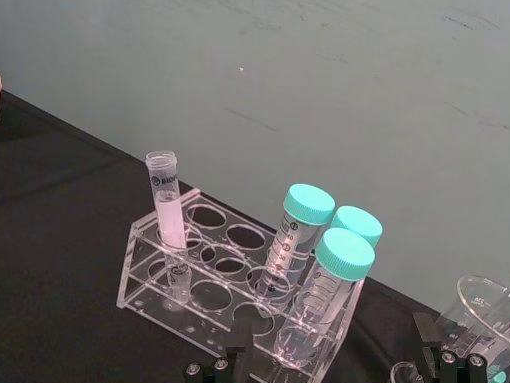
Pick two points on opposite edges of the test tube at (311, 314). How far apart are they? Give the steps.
Actual size ≈ 10.0 cm
Opposite edges: (284, 364), (356, 234)
Size in the image = √((356 - 284)² + (364 - 234)²) = 149 px
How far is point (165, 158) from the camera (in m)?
0.245
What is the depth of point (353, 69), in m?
0.699
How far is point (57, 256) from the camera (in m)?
0.303
